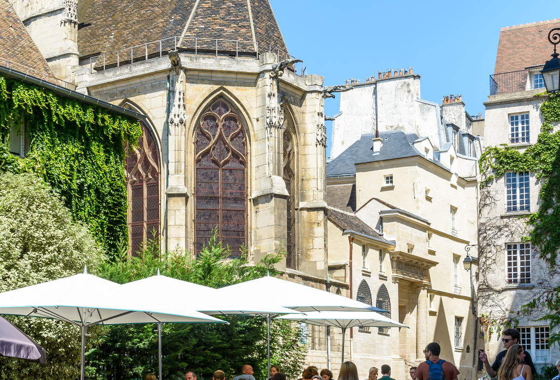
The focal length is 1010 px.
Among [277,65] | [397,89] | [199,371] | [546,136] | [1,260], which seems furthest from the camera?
[397,89]

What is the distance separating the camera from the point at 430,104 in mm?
51091

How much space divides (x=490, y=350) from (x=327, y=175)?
37.6 feet

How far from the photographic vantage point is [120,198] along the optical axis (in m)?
22.2

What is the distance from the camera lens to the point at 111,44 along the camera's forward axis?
1385 inches

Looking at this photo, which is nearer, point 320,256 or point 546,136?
point 320,256

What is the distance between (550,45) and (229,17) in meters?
22.5

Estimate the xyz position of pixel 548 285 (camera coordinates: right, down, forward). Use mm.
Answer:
(11010, 3923, 41210)

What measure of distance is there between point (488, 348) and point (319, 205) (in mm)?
15603

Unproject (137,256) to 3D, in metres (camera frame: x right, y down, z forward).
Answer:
(-4.22, 1.95, 29.72)

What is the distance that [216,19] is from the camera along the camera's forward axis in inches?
1327

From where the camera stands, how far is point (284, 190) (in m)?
31.2

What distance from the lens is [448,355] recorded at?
1820 inches

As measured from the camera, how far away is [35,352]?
1011 centimetres

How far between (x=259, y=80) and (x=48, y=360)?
665 inches

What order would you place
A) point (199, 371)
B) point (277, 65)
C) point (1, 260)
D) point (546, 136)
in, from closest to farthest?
point (1, 260) < point (199, 371) < point (277, 65) < point (546, 136)

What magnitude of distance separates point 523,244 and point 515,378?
33.7 meters

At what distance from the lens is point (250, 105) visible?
32.0m

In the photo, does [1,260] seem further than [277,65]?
No

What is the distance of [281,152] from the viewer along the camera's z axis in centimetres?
3189

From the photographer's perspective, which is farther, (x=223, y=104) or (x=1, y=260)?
(x=223, y=104)

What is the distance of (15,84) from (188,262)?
5696 millimetres

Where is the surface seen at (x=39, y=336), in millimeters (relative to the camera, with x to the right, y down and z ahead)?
(-3912, 2386, 16361)
